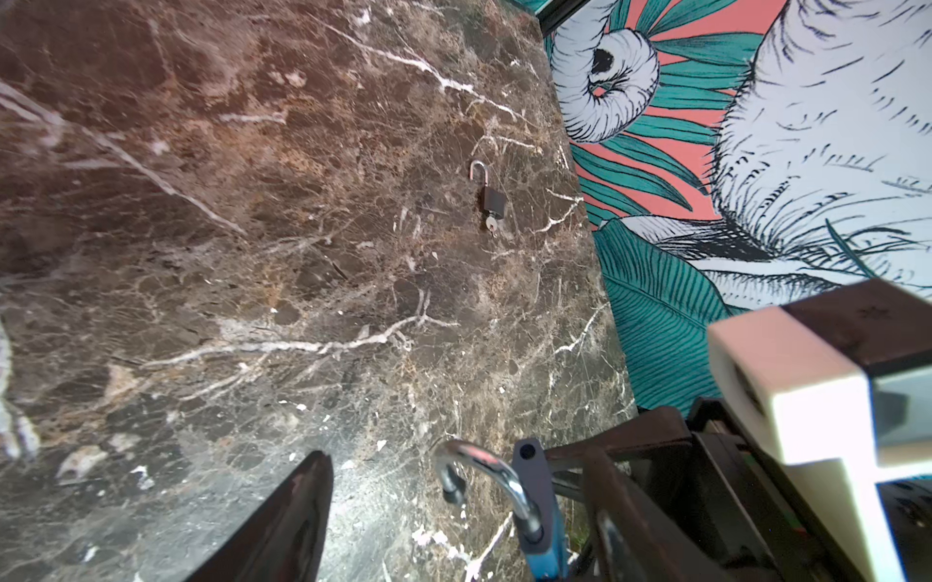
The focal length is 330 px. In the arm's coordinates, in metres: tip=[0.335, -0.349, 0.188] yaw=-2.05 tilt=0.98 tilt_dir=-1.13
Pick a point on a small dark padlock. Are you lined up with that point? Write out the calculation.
Small dark padlock: pixel (493, 201)
Where the gripper would land, going straight down: (278, 417)
Offset right in the image ≈ 0.201 m
Offset up in the image ≈ 0.208 m
Image right, in the arm's axes = (cos(yaw), sin(yaw)) = (cos(-2.05), sin(-2.05)) = (-0.461, -0.887)
Image up, in the arm's axes = (-sin(yaw), cos(yaw)) = (0.887, -0.461)
Move = offset right × image right + offset up × image up = 0.201 × (-0.461, -0.887) + 0.208 × (0.887, -0.461) = (0.092, -0.274) m
Goal = tip + move = (0.335, -0.349) + (0.092, -0.274) = (0.427, -0.623) m
Distance to move = √(0.092² + (-0.274)²) = 0.289 m
Lined up (within 0.02 m)? 0.289 ≥ 0.02, so no
